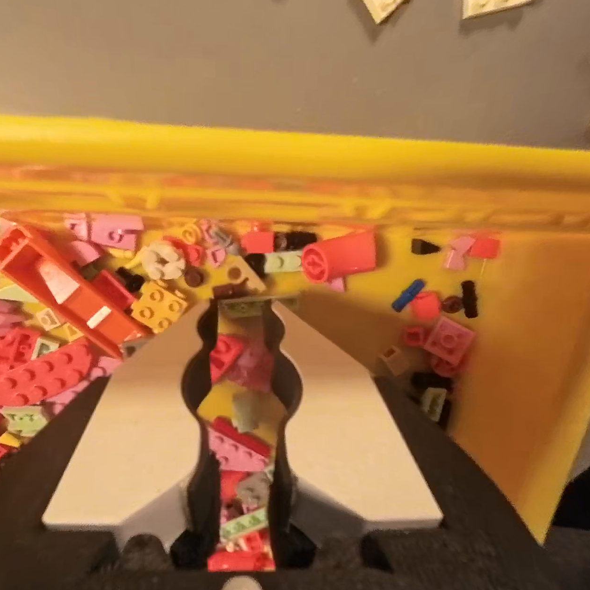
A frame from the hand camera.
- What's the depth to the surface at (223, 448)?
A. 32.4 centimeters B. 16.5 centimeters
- B
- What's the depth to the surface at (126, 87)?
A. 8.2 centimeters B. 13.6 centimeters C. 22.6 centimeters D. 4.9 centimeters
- B
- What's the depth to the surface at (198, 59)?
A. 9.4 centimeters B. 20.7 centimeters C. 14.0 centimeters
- C
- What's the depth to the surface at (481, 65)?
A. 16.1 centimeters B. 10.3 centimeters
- A
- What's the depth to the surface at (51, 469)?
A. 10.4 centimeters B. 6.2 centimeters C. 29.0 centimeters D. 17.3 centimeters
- B
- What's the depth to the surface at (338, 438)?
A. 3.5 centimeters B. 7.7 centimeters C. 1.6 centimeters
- B
